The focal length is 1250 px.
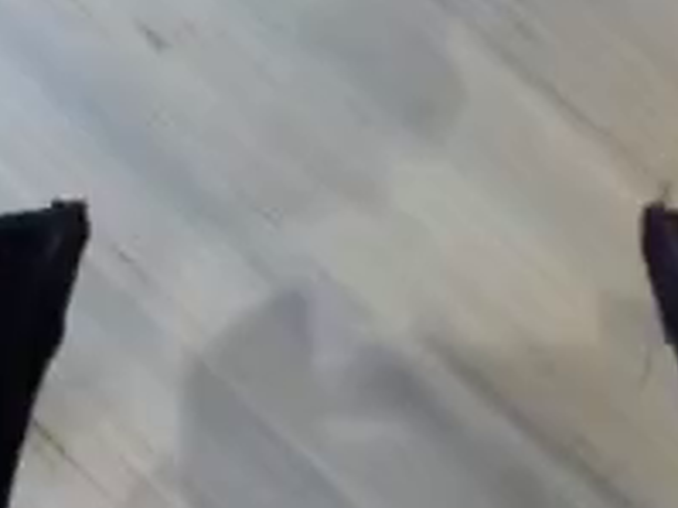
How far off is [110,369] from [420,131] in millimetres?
134

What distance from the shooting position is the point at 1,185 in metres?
0.435

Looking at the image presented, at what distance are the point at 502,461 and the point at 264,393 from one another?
3.29 inches

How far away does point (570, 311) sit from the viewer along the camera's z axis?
42.9 cm

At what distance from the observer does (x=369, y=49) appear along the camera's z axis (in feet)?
1.416

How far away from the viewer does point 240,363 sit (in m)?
0.432

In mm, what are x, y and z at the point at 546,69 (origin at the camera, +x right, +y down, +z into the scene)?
(72, -64, 430)

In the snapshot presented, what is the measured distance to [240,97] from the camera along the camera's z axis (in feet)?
1.419

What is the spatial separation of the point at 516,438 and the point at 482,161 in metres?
0.094

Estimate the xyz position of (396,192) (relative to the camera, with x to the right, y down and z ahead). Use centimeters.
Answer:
(2.0, -2.2, 43.1)

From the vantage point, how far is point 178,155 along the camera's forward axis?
1.421ft

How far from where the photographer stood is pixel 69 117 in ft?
1.424

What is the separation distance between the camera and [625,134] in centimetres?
42.9

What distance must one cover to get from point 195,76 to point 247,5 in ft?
0.102

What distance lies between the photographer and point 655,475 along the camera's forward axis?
428mm

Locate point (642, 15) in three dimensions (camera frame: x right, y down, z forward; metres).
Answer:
(0.106, -0.084, 0.429)

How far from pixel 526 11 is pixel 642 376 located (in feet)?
0.431

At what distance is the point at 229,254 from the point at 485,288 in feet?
0.290
